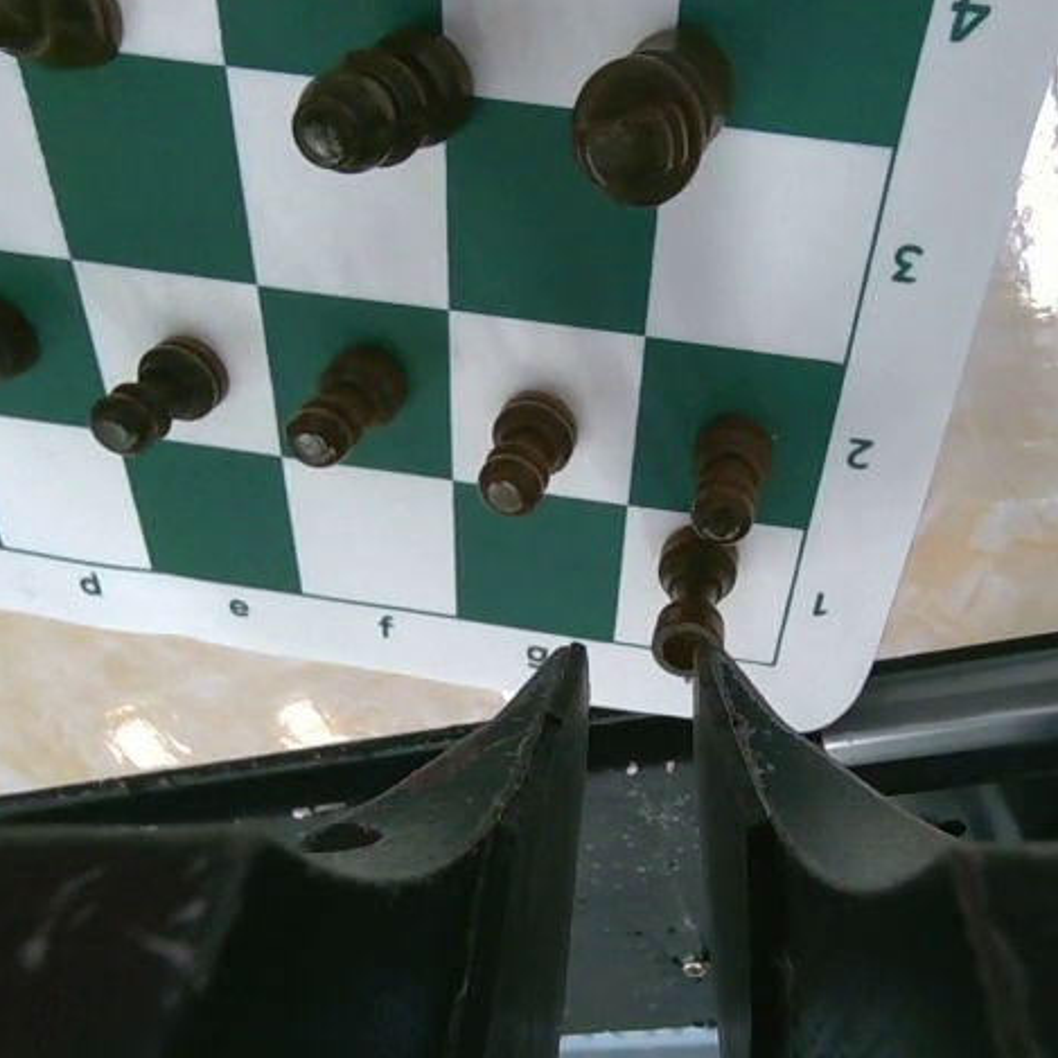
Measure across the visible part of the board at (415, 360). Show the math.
Physical size ≈ 18.3 cm
Edges: (41, 360), (962, 360)
Apparent size = 962 − 41 = 921 px
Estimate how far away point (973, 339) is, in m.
0.159
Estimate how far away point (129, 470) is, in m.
0.194
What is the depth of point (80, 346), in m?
0.178
